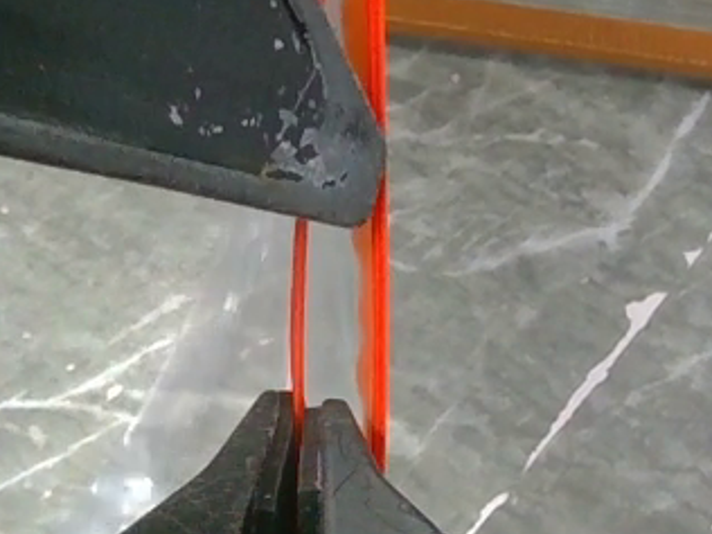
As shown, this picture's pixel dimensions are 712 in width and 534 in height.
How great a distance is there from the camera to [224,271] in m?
0.400

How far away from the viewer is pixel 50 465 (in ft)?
1.168

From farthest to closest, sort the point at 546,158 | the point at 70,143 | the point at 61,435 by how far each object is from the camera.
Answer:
the point at 546,158 → the point at 61,435 → the point at 70,143

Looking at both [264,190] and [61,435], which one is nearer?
[264,190]

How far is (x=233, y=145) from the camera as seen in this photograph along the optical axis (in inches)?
4.66

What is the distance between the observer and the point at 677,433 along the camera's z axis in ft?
1.248

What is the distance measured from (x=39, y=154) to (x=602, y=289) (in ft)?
1.105

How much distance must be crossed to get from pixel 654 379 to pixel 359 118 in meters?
0.295

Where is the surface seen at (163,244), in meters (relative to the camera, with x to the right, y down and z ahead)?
(-0.080, -0.009, 0.404)

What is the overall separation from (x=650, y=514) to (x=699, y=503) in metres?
0.020

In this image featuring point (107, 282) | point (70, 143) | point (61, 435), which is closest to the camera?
point (70, 143)

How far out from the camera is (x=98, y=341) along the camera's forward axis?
14.99 inches

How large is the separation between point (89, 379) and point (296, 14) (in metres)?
0.281

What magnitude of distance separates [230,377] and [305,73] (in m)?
0.267

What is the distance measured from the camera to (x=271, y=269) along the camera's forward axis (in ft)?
1.294

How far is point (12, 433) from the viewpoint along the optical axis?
361mm

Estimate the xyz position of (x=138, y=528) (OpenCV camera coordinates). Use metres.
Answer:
(-0.021, 0.025, 0.091)

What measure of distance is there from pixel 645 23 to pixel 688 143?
5.8cm

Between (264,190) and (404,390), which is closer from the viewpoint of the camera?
(264,190)

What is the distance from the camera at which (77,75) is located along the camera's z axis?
0.347 ft

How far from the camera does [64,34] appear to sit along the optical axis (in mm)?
104

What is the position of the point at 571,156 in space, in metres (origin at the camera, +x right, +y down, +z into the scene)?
(0.096, -0.049, 0.440)

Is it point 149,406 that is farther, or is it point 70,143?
point 149,406
